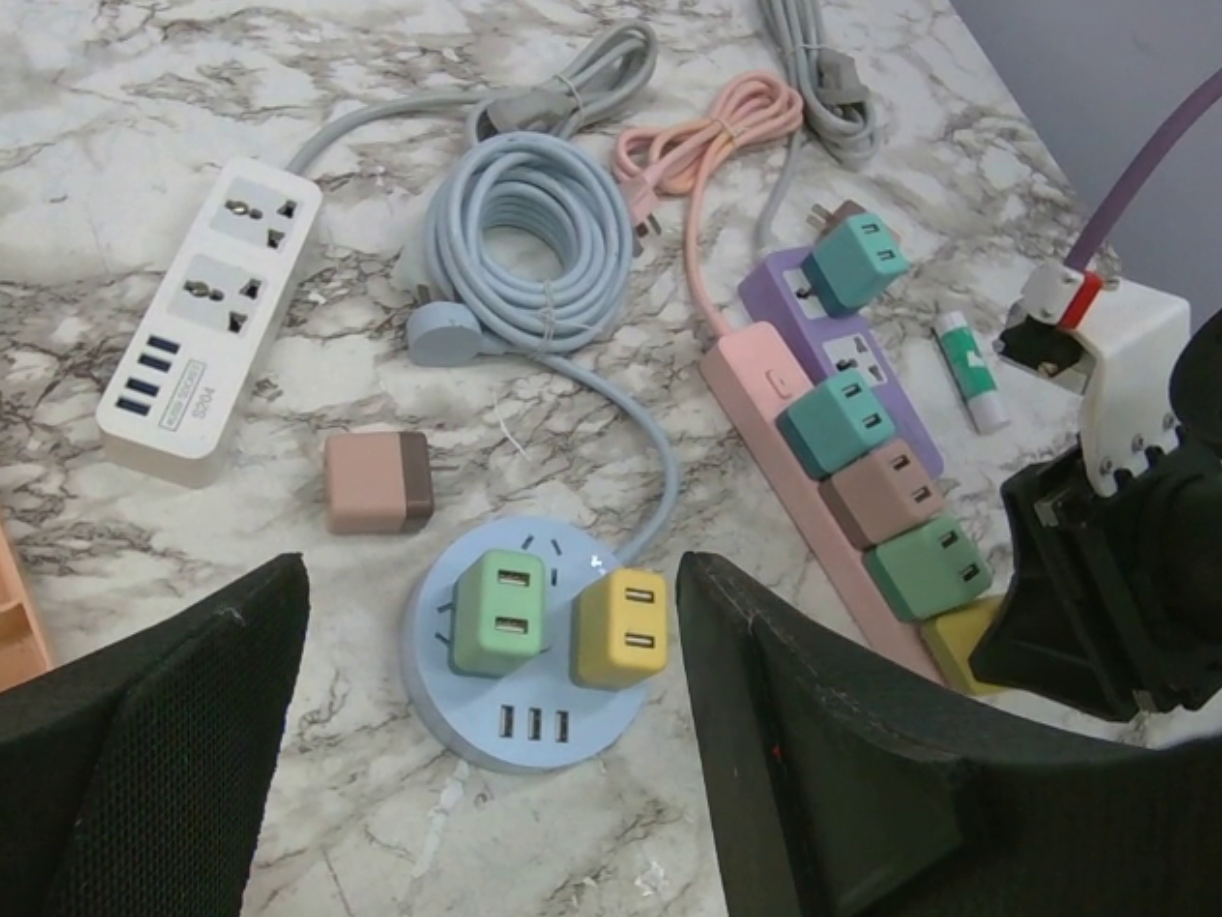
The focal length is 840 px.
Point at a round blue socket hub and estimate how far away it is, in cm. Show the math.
Location: (523, 722)
Endpoints: (489, 524), (543, 770)
Apparent size = √((543 - 489)² + (770 - 524)²) = 252 px
Physical size ≈ 10.4 cm
Distance = focal length × physical size / apparent size = 840 × 10.4 / 252 = 34.7 cm
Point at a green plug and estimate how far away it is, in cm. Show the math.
Location: (505, 581)
Endpoints: (455, 613), (542, 613)
Apparent size = 542 - 455 = 87 px
Physical size ≈ 3.4 cm
Distance = focal length × physical size / apparent size = 840 × 3.4 / 87 = 32.8 cm
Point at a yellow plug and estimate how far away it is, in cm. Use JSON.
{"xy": [619, 650], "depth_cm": 31.8}
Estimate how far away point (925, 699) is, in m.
0.082
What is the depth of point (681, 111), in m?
0.567
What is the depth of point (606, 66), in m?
0.512
